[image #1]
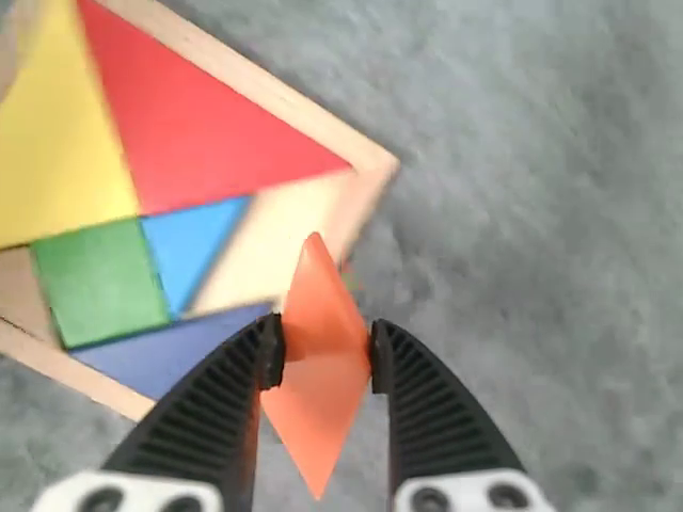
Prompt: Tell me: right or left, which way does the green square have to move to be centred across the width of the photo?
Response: Right

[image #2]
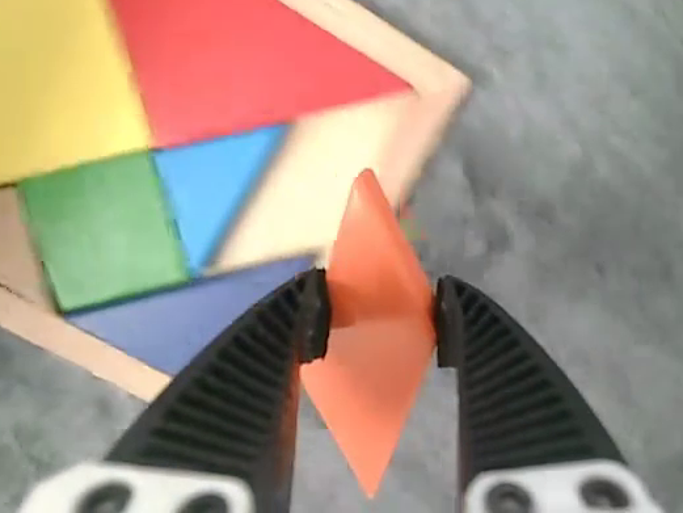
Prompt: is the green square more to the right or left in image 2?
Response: Left

